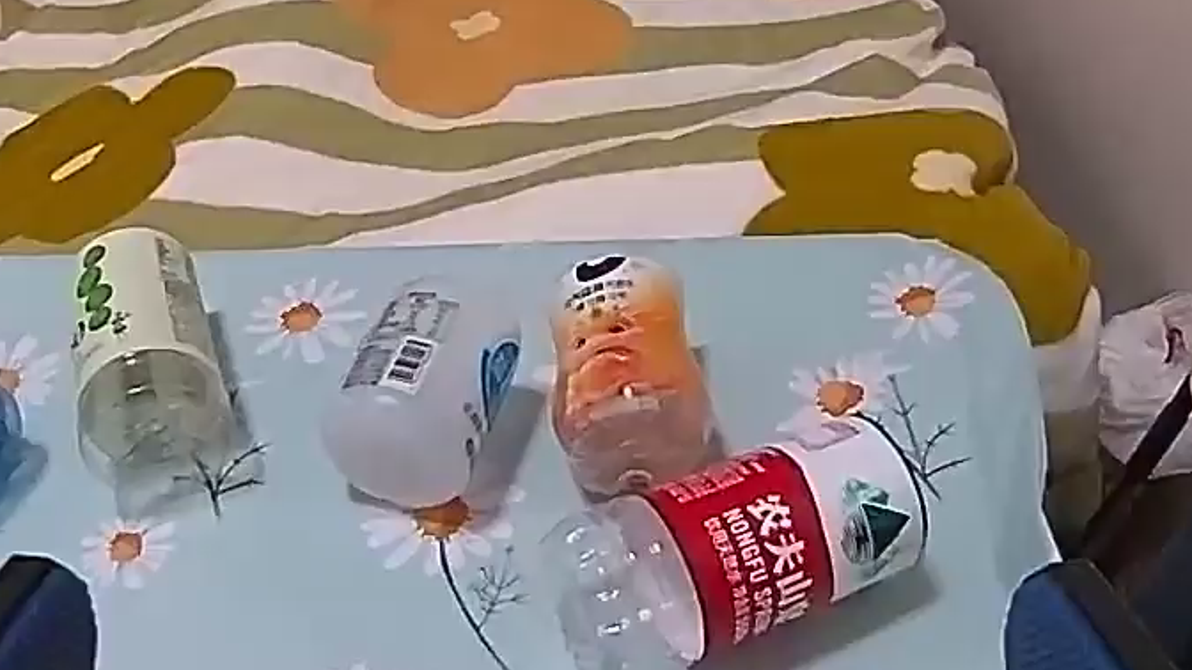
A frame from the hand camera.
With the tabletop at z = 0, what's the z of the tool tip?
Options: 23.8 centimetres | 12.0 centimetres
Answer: 23.8 centimetres
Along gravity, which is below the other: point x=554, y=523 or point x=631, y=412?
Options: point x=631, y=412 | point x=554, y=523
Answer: point x=554, y=523
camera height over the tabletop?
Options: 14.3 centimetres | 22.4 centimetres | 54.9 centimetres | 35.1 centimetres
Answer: 35.1 centimetres
